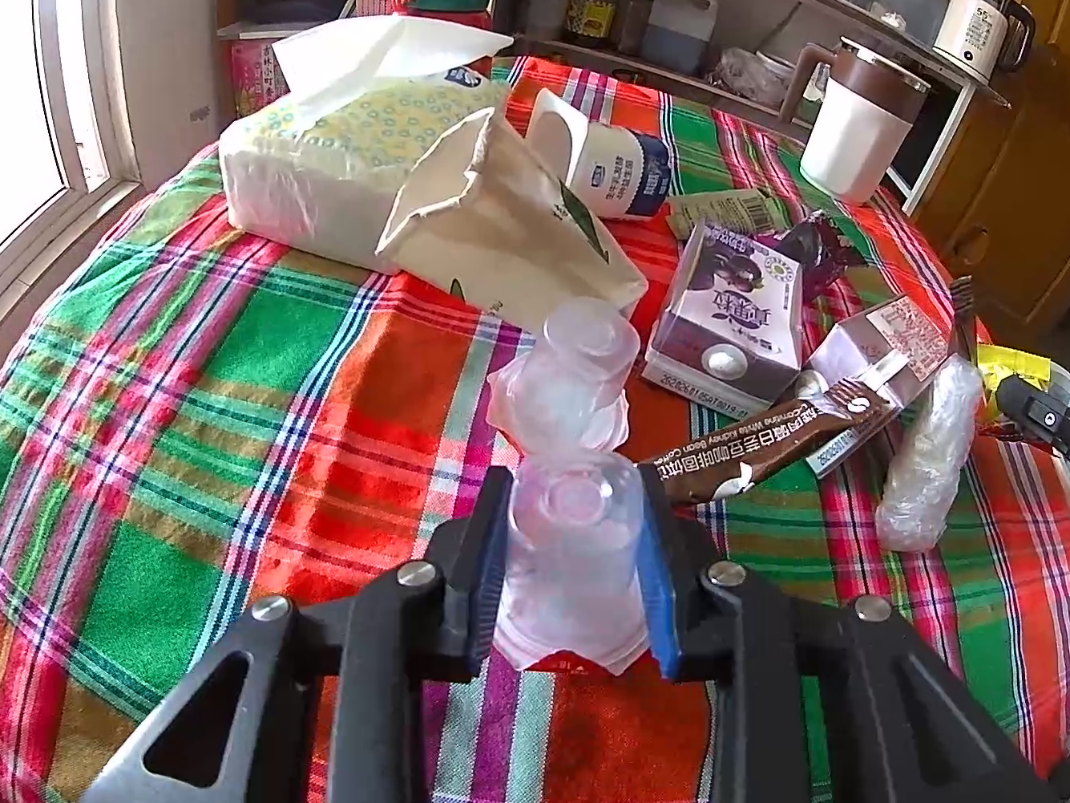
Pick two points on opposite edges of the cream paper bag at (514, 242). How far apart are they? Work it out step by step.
Real span ≈ 5.0 cm
Endpoints: (454, 295), (571, 193)
Apparent span = √((571 − 454)² + (295 − 193)²) = 155 px
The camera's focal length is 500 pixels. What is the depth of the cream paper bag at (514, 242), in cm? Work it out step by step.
Distance from the camera = focal length × real span / apparent span = 500 × 5.0 / 155 = 16.1 cm
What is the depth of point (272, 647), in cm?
5.3
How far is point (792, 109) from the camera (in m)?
0.389
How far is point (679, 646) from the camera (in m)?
0.064
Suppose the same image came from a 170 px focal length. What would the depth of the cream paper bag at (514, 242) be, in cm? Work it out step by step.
Distance from the camera = focal length × real span / apparent span = 170 × 5.0 / 155 = 5.5 cm
